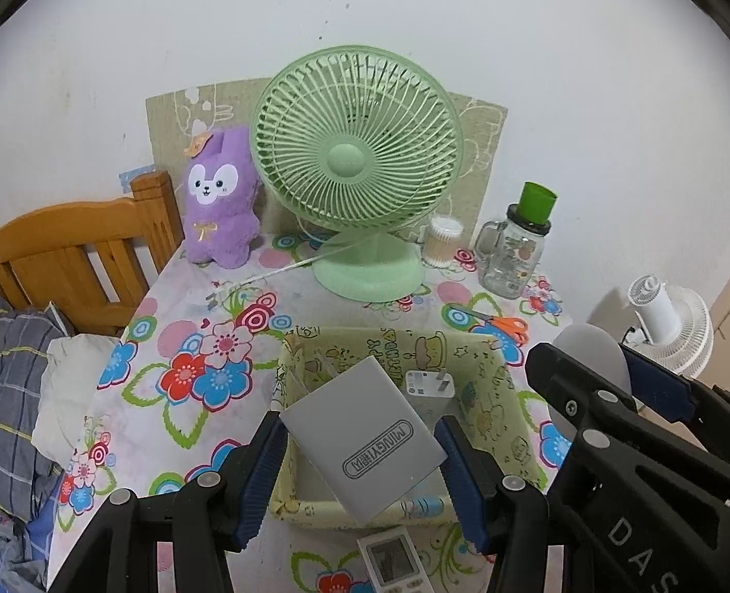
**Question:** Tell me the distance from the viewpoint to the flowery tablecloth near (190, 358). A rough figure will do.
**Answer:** Close to 346 mm.

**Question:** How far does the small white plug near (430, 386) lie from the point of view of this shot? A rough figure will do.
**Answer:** The camera is 275 mm from the small white plug near (430, 386).

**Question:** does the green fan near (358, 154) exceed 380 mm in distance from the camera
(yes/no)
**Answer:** No.

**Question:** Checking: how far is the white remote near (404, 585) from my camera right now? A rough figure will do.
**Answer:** 170 mm.

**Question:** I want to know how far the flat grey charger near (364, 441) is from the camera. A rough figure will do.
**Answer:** Estimated at 92 mm.

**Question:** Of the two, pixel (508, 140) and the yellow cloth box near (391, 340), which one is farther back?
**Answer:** It would be pixel (508, 140).

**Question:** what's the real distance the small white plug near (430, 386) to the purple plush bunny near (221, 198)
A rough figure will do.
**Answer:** About 385 mm, straight-line.

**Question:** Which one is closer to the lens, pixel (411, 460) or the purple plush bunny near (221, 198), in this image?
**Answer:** Pixel (411, 460) sits closer.

